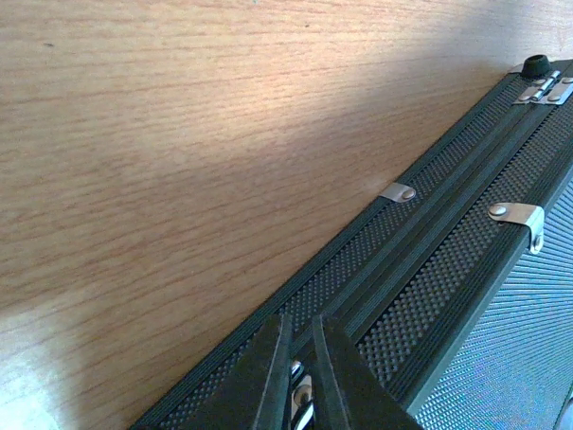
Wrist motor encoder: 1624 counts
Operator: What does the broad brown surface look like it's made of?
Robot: It looks like wood or a wood-grain laminate.
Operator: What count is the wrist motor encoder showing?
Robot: The wrist motor encoder is showing 1624 counts.
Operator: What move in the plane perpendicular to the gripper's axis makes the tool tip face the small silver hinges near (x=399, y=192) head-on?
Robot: right by 4.2 cm, up by 0.8 cm
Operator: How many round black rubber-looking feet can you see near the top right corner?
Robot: One
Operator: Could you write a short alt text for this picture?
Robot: A black textured case with silver metal fittings rests on a wood-grain surface, with dark gripper fingers at the bottom edge.
